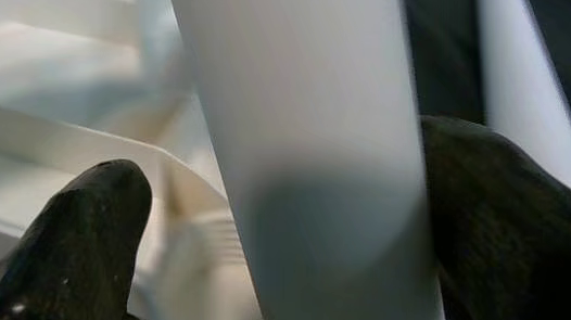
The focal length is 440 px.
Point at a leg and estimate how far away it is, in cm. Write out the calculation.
Location: (302, 120)
Edge pixels: (206, 121), (414, 89)
Apparent size = √((414 - 206)² + (121 - 89)²) = 210 px
True size ≈ 3.5 cm
Depth = focal length × true size / apparent size = 440 × 3.5 / 210 = 7.3 cm
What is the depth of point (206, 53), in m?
0.07
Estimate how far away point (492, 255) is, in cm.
6.3
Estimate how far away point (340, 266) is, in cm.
7.2
